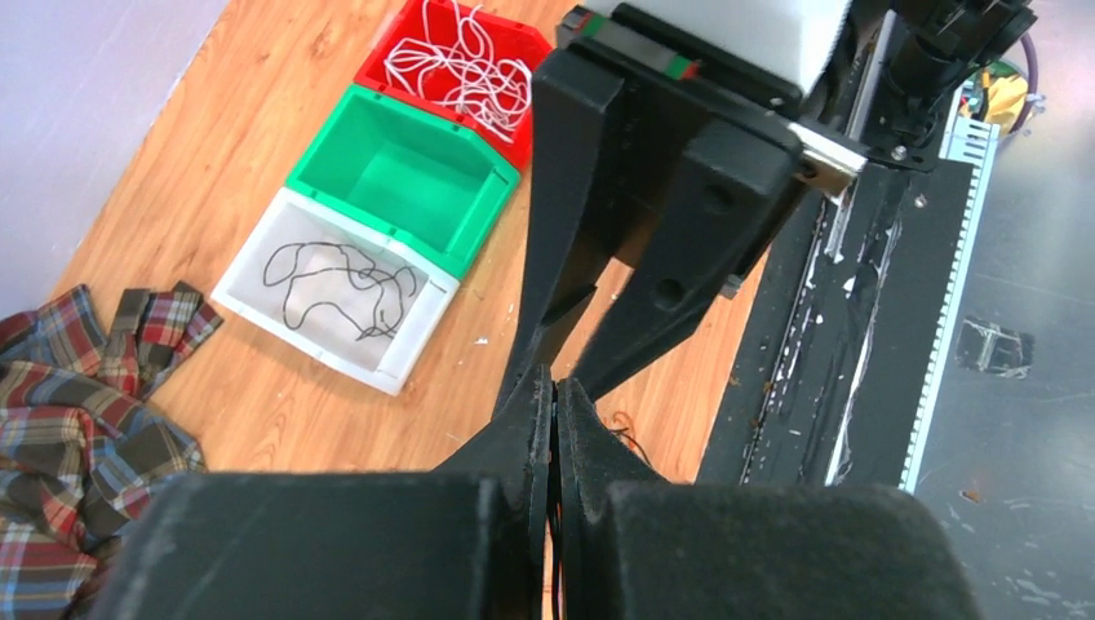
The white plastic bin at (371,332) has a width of 12 cm.
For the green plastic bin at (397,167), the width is 12 cm.
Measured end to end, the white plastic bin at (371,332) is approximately 19 cm.
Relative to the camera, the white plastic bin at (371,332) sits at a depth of 54 cm.
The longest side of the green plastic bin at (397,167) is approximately 18 cm.
